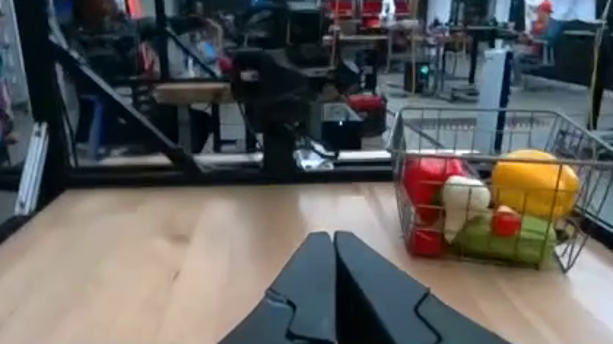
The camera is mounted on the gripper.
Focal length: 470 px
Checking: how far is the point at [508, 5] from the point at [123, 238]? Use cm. approx 506.1 centimetres
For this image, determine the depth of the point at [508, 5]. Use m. 4.802 metres or so.
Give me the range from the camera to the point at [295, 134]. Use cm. About 76.9 centimetres from the camera.
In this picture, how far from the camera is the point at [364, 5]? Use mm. It's roughly 4802 millimetres from the lens.
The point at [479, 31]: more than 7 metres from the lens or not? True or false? False
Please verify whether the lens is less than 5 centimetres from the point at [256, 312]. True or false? False
